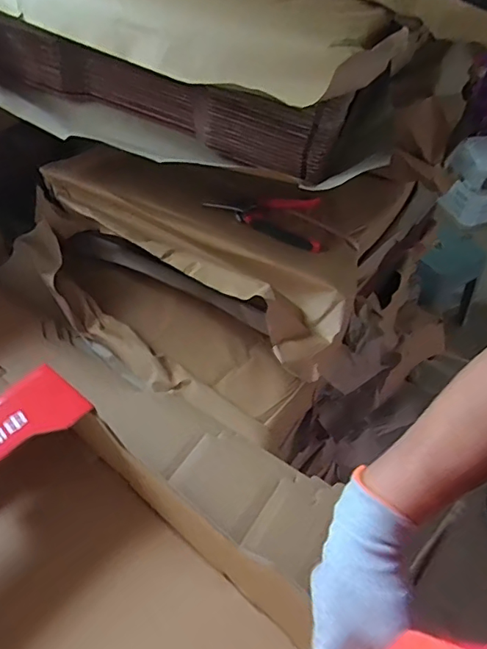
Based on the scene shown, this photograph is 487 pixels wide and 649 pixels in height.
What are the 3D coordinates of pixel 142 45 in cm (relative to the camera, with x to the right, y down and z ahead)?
(-10.4, -28.7, 48.8)

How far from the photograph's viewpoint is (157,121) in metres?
0.620

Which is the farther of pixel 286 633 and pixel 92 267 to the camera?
pixel 92 267

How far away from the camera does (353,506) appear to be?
0.346 meters

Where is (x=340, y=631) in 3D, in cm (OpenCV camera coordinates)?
(6.3, 20.0, 34.4)

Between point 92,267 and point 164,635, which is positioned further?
point 92,267

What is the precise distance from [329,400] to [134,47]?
2.094 feet

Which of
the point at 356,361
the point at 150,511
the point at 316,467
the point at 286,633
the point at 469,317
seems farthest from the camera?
the point at 469,317

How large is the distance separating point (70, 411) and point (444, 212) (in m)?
2.417

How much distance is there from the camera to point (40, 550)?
1.717ft

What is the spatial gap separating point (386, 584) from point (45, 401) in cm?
35.1

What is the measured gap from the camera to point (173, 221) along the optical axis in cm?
71.8

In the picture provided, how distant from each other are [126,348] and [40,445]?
0.170 metres

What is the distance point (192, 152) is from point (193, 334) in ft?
0.883

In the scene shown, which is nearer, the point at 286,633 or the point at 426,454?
the point at 426,454

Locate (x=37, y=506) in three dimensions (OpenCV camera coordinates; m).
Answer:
(-0.222, 0.194, 0.549)

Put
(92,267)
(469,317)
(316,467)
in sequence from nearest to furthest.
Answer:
(92,267) → (316,467) → (469,317)

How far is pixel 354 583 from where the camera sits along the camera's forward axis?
1.102ft

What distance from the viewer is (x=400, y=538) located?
1.092 ft

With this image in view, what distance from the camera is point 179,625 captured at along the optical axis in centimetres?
50.3

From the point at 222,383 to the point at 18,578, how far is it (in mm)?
319

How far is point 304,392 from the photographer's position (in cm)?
82.4

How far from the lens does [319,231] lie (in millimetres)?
707
